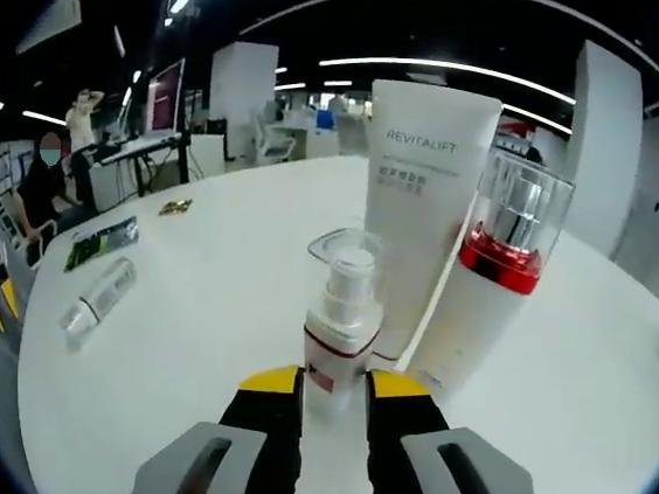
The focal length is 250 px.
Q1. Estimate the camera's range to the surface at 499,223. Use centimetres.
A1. about 7.9 cm

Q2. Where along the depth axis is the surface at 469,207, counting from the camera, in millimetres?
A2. about 90 mm

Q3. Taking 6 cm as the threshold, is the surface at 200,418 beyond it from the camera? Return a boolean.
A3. true

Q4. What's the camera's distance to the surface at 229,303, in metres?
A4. about 0.224 m

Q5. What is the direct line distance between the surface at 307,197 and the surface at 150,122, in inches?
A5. about 29.4 in

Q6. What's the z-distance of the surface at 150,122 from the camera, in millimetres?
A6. about 656 mm

